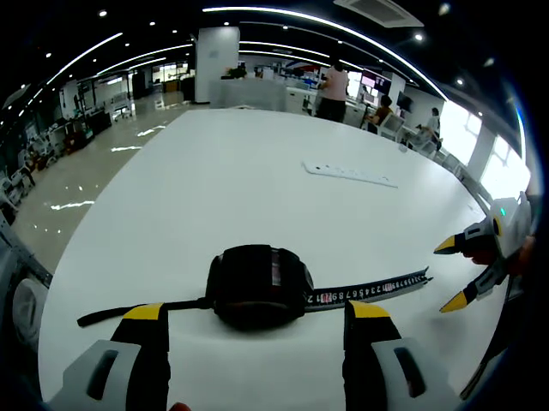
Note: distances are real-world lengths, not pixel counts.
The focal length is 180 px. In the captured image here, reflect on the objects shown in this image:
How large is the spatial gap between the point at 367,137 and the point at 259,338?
0.963 meters

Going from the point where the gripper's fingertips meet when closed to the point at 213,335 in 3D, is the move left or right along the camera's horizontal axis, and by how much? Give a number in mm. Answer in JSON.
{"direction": "left", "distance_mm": 53}

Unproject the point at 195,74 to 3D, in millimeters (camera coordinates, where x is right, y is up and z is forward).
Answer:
(-2023, 4260, 3849)

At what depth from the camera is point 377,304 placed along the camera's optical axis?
0.179m

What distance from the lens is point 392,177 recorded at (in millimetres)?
448

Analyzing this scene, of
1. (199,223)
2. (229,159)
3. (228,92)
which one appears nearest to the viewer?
(199,223)

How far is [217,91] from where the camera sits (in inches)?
30.32

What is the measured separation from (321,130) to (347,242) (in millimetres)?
565

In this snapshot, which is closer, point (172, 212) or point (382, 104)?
point (172, 212)

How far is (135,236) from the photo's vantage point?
0.695 ft

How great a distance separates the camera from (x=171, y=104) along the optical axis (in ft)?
12.859

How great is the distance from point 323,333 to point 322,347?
0.016 meters

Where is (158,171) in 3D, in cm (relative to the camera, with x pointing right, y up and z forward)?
(-21.9, 9.6, 32.6)

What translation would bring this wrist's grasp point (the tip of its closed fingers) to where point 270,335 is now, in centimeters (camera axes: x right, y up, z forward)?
(0.4, -5.9, 3.7)

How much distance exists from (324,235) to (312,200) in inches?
3.10

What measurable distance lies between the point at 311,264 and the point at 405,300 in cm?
16.0

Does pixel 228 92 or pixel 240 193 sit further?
pixel 228 92

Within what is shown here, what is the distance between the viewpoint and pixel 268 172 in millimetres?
356

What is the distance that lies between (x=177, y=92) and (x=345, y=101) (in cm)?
489.3

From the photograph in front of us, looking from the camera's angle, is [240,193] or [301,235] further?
[240,193]

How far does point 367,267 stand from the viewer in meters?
0.218

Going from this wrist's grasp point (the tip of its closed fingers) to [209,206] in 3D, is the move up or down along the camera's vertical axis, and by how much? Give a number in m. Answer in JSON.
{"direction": "up", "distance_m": 0.075}

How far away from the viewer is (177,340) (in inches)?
5.29

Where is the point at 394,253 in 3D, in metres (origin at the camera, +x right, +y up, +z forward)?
(0.217, -0.061, 0.239)

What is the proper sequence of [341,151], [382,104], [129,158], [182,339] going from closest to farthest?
1. [182,339]
2. [341,151]
3. [129,158]
4. [382,104]

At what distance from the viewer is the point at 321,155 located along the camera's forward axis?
17.86 inches

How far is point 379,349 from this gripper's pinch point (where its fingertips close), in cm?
8.0
